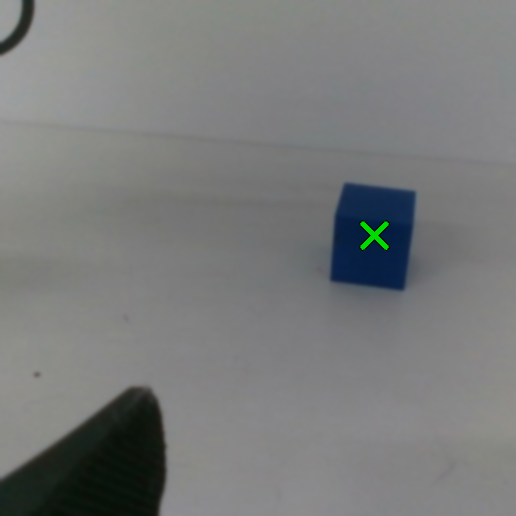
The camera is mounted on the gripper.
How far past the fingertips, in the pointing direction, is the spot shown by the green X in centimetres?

30cm

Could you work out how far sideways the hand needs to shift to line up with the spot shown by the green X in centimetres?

2cm to the right

